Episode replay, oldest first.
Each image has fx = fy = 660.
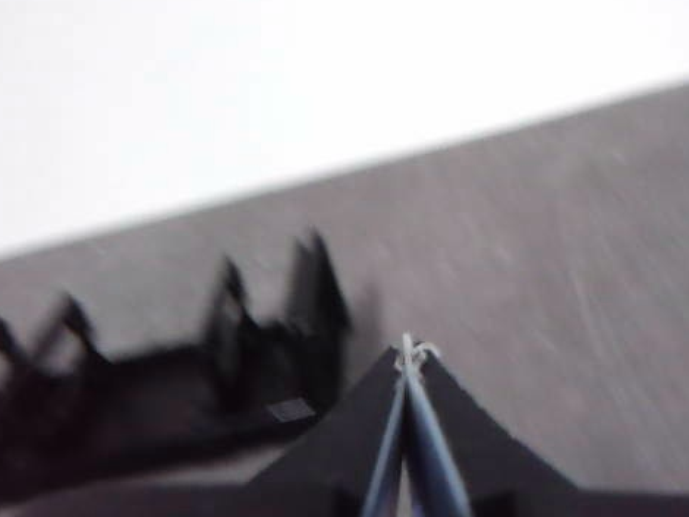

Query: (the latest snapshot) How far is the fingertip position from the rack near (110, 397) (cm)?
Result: 40.2
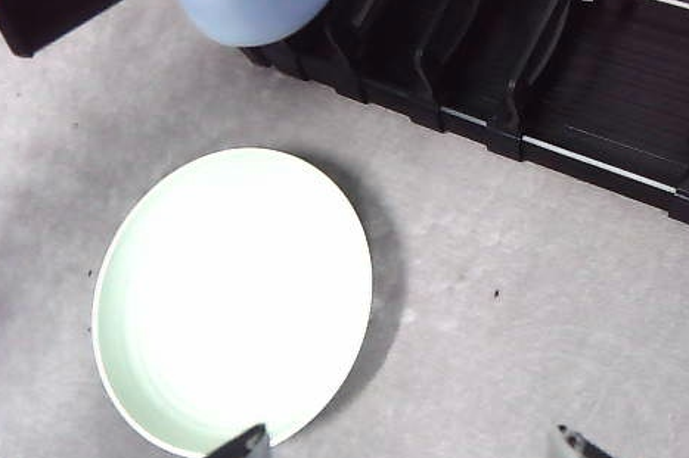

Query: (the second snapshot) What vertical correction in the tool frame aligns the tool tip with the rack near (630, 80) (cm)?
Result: up by 5.9
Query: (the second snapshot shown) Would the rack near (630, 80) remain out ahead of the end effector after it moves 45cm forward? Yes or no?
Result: no
